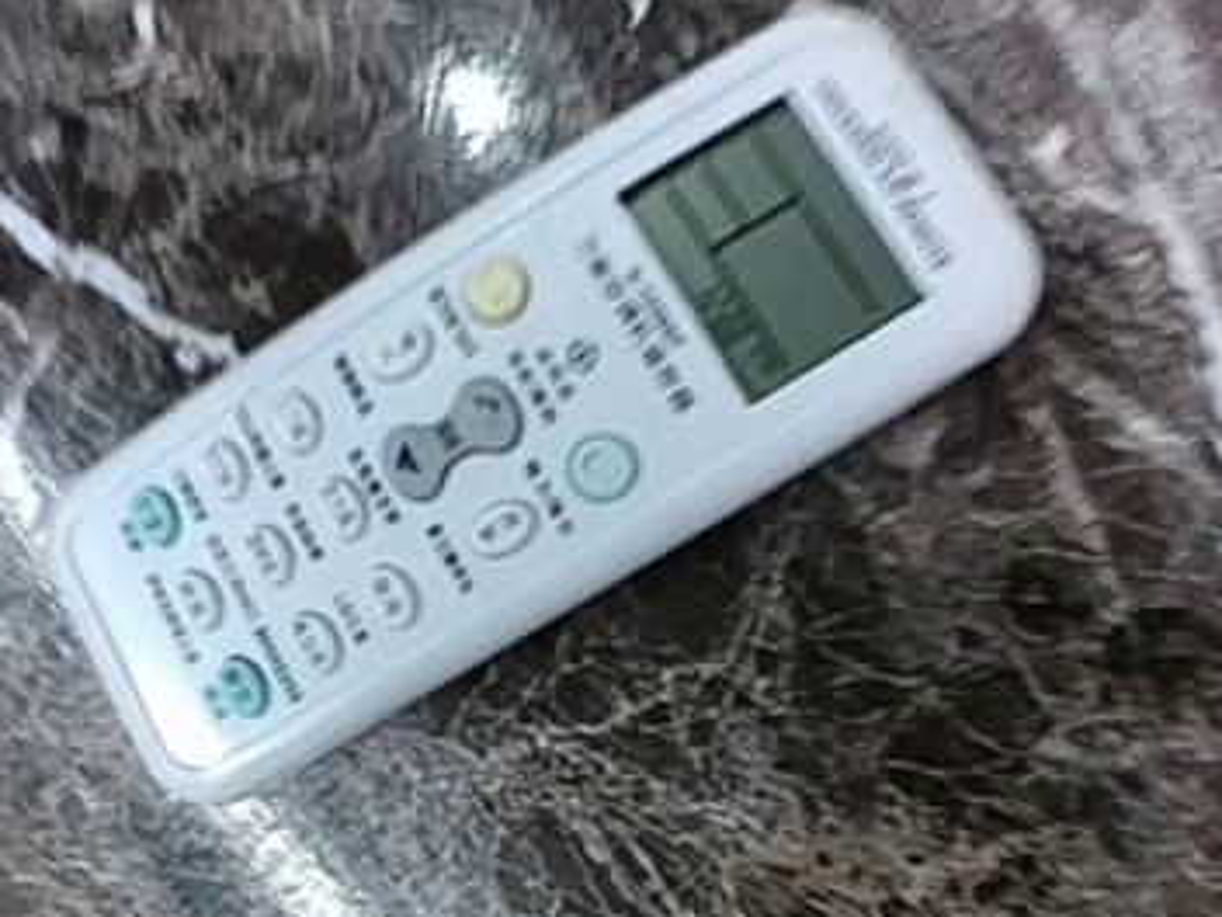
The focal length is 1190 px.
the remote broader than 100 millimeters
(yes/no)
No
From where this photo was taken, how far away is the remote, in mm? Tell me briefly.
I'd estimate 137 millimeters.
